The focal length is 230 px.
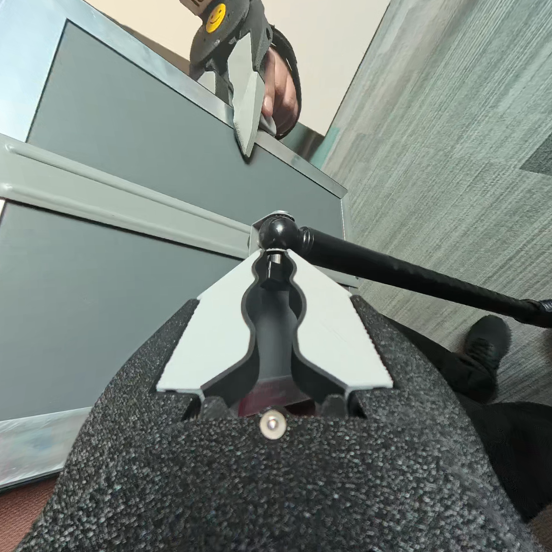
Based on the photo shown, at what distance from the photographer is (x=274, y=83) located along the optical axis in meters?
0.225

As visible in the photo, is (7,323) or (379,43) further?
(379,43)

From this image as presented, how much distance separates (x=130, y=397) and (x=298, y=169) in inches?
9.56

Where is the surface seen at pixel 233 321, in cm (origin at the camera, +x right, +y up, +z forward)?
(-1.5, -1.6, 8.4)

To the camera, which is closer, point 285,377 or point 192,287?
point 192,287

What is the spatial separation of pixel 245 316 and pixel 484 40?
168.6 cm

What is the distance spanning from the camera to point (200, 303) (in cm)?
9.2

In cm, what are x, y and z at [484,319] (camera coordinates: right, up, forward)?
(72.6, -15.2, 81.1)

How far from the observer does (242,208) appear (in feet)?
0.596

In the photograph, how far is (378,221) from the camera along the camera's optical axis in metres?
1.362

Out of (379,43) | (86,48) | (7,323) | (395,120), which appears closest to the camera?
(7,323)

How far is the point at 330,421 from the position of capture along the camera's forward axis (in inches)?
2.07

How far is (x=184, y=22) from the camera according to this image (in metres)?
1.460

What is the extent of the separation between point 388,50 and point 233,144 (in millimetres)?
2132

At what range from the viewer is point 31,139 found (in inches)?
4.17

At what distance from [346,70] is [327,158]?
62.9cm

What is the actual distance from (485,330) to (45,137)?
1.093 metres

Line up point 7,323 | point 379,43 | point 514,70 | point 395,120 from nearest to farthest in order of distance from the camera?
point 7,323, point 514,70, point 395,120, point 379,43

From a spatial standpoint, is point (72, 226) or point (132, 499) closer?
point (132, 499)

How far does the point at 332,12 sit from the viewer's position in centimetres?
160.5

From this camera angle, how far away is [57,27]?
12.5 centimetres

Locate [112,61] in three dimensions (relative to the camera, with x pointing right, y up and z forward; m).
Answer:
(-0.099, 0.130, 0.141)
